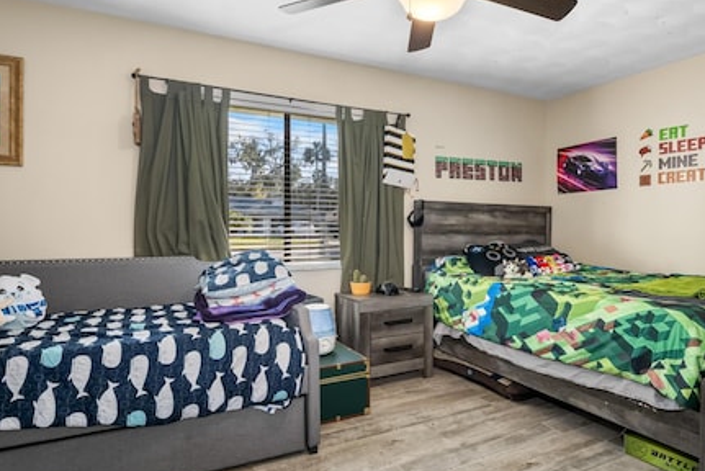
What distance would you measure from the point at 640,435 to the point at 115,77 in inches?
144

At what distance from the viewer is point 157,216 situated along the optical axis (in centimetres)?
297

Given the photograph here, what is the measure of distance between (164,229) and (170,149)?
1.73ft

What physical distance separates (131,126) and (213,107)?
525 millimetres

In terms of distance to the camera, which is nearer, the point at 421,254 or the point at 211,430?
the point at 211,430

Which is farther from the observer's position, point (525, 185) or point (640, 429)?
point (525, 185)

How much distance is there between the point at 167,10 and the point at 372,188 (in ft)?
6.08

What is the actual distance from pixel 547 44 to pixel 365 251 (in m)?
2.06

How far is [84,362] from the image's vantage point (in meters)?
1.88

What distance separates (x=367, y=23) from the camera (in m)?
2.86

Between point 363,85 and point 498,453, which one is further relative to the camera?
point 363,85

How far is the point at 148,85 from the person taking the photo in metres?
2.93

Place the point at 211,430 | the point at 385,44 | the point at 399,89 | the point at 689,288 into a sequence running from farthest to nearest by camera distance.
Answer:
the point at 399,89
the point at 385,44
the point at 689,288
the point at 211,430

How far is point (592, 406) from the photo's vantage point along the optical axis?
91.3 inches

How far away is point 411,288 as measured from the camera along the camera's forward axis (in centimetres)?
384

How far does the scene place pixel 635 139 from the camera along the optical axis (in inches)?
144

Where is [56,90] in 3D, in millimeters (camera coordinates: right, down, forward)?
(-1777, -882, 2765)

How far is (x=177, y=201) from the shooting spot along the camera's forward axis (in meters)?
3.01

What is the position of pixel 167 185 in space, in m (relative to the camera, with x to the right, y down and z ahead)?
(-1.20, -0.34, 2.99)

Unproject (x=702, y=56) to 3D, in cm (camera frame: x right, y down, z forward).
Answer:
(268, -137, 317)

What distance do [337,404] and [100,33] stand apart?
2.71 metres

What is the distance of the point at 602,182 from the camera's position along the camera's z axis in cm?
395

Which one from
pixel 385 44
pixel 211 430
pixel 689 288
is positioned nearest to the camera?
pixel 211 430
